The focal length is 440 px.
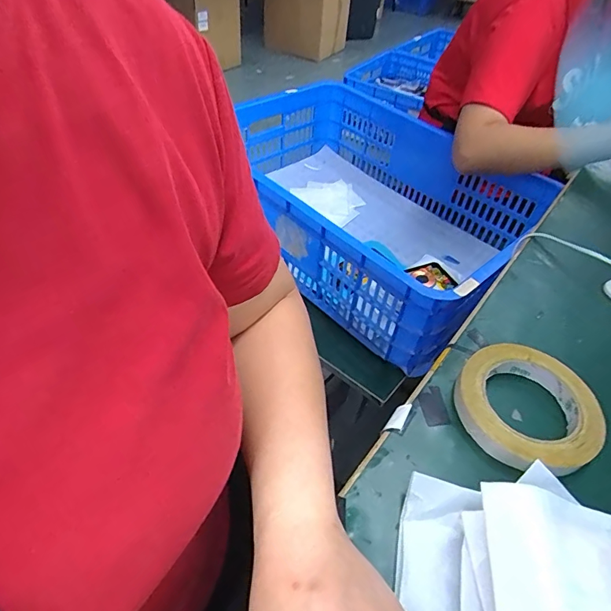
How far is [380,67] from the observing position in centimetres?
181.6

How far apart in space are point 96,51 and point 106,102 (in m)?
0.021

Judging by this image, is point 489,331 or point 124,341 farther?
point 489,331

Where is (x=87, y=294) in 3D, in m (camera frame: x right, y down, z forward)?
(-0.089, -0.005, 0.177)

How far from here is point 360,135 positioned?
3.369 feet

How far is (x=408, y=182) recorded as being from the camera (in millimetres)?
978

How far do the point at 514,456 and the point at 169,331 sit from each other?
0.923ft

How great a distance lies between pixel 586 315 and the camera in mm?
474

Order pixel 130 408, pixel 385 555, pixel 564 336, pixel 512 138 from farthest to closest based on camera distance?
pixel 512 138, pixel 564 336, pixel 385 555, pixel 130 408

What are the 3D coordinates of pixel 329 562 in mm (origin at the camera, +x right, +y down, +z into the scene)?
(13, 144, 244)

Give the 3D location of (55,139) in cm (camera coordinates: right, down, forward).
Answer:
(-9.4, -6.3, 16.4)

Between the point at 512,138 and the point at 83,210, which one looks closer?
the point at 83,210

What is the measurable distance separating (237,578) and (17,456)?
1.128 ft

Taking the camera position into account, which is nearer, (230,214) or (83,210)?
(83,210)

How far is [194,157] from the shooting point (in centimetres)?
22.1

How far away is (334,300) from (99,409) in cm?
54.9

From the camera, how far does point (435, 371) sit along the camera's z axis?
0.404 metres

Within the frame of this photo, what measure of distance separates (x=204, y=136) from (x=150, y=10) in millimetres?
59

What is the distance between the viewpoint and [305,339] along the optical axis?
1.228 ft

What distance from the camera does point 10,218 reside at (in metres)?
0.154

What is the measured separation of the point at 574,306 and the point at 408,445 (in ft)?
0.904

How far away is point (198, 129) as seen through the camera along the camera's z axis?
22.1 centimetres

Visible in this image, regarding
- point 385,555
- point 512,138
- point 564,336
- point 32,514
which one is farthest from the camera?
point 512,138
